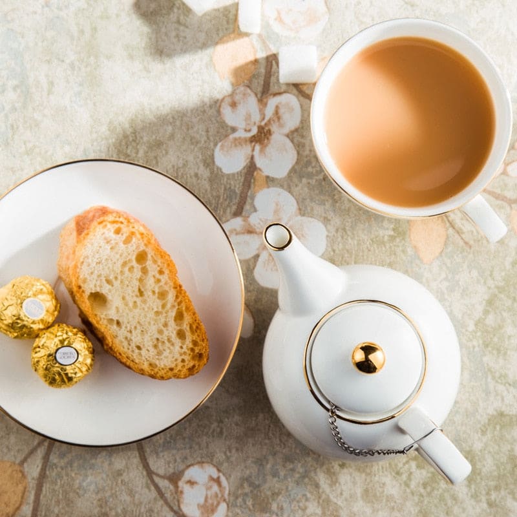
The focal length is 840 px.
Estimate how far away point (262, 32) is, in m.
0.460
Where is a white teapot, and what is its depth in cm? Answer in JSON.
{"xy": [359, 360], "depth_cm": 34.0}
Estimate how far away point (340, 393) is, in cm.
35.8
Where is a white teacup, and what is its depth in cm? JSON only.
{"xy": [501, 123], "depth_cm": 40.5}
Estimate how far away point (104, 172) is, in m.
0.436
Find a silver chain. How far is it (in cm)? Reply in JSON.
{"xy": [366, 450], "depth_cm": 38.0}
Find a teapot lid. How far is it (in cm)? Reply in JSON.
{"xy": [365, 360], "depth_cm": 34.0}
